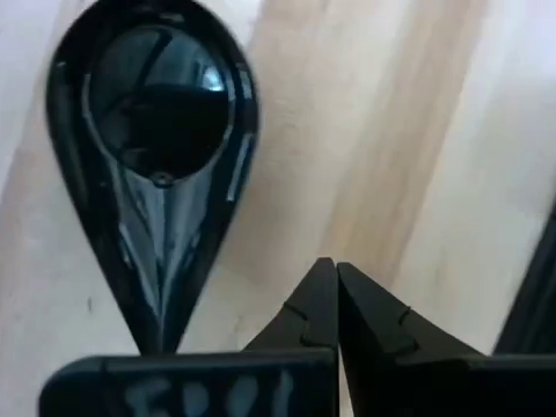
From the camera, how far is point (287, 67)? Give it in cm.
11.7 cm.
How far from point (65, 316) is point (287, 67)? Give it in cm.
11.3 cm.
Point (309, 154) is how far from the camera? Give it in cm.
12.3 cm.
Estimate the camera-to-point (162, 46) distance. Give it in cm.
11.1 cm.
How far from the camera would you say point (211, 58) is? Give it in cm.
11.3 cm.
